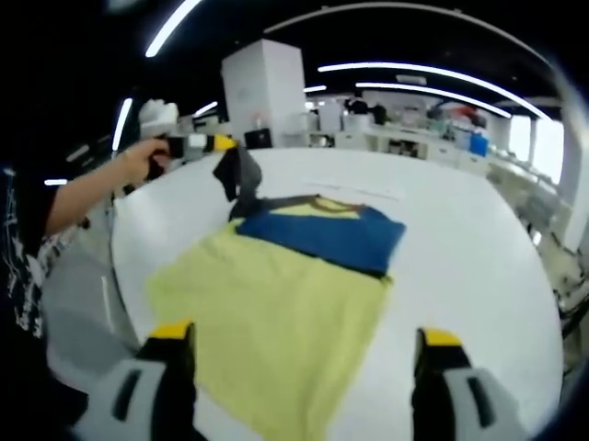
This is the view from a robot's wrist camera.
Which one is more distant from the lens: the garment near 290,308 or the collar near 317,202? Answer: The collar.
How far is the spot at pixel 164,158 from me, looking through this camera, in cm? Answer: Approximately 24.9 cm.
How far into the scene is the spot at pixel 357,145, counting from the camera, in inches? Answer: Approximately 84.2 in.
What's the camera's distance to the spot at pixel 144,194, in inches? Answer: Approximately 35.8 in.
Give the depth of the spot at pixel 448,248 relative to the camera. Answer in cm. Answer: Approximately 27.5 cm.
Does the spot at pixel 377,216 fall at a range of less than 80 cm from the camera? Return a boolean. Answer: True
